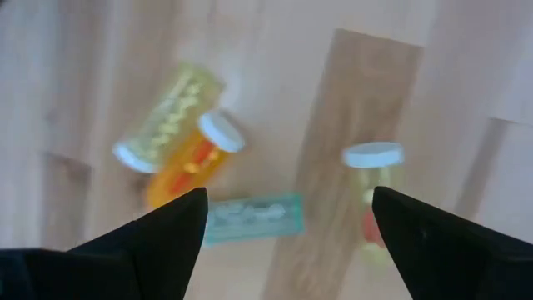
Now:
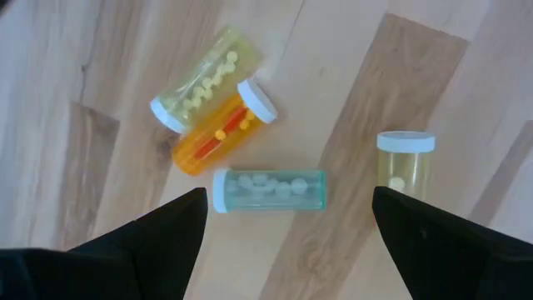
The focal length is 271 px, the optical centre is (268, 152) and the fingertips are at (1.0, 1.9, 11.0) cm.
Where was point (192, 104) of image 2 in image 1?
[160, 141]
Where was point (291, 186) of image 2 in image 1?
[267, 212]
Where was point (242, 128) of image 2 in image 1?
[212, 158]
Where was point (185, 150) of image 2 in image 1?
[159, 186]
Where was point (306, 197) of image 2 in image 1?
[284, 222]
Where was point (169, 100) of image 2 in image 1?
[134, 142]
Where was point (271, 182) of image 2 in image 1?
[248, 210]
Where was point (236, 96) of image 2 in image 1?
[200, 128]
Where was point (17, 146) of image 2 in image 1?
out of view
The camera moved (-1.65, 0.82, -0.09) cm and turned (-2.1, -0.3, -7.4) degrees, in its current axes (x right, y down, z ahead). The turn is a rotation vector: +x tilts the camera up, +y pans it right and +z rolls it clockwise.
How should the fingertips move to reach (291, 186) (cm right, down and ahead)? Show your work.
Match in image 1: (267, 212)
Lens distortion: small
Without the rotation = (267, 212) rotated by (2.1, 0.3, 7.4) degrees = (261, 201)
Parallax in x = 261 - 291 = -30 px
Pixels from centre = 261 - 268 = -7 px
Depth = (focal length * move right - pixels from centre * move ahead) / parallax = (271 * (-1.65) - (-7) * (-0.09)) / (-30) = (-447.15 - 0.63) / (-30) = -447.78 / (-30) = 14.9 cm
Right of the camera = (x - centre x) * depth / focal length = (291 - 268) * 14.9 / 271 = 1.3 cm
Down from the camera = (y - centre y) * depth / focal length = (186 - 152) * 14.9 / 271 = 1.9 cm
From the fingertips = (right, down, depth) - fingertips = (1.3, 1.9, 14.9) - (1.0, 1.9, 11.0) = (0.3, 0.0, 3.9) cm
Is that point where the fingertips would close? no
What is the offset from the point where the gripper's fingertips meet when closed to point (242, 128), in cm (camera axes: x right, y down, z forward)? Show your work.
Match in image 1: (212, 158)
Lens distortion: small
Without the rotation = (212, 158) rotated by (2.1, 0.3, 7.4) degrees = (214, 141)
Parallax in x = 214 - 242 = -28 px
Pixels from centre = 214 - 268 = -54 px
Depth = (focal length * move right - pixels from centre * move ahead) / parallax = (271 * (-1.65) - (-54) * (-0.09)) / (-28) = (-447.15 - 4.86) / (-28) = -452.01 / (-28) = 16.1 cm
Right of the camera = (x - centre x) * depth / focal length = (242 - 268) * 16.1 / 271 = -1.5 cm
Down from the camera = (y - centre y) * depth / focal length = (128 - 152) * 16.1 / 271 = -1.4 cm
From the fingertips = (right, down, depth) - fingertips = (-1.5, -1.4, 16.1) - (1.0, 1.9, 11.0) = (-2.5, -3.3, 5.1) cm
Is that point where the fingertips would close? no
